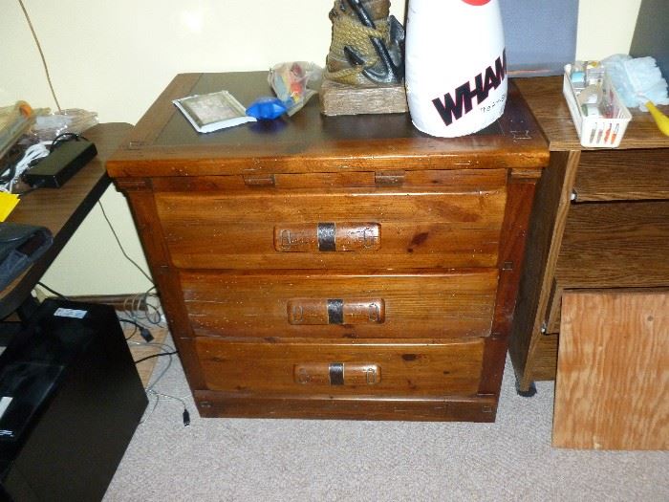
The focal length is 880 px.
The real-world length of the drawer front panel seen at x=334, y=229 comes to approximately 63 cm.
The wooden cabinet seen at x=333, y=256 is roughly 75 cm across.
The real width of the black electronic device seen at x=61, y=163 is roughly 7 cm.
